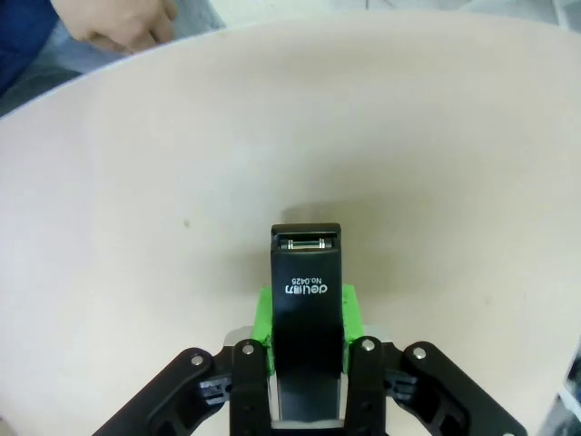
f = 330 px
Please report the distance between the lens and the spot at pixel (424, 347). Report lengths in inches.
4.0 in
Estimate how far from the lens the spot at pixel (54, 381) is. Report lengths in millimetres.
222 mm
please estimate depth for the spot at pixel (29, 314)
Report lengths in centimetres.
20.0 cm
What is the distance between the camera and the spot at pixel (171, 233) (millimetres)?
178 mm
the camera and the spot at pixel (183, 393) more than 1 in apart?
yes
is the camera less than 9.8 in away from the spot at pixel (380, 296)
yes
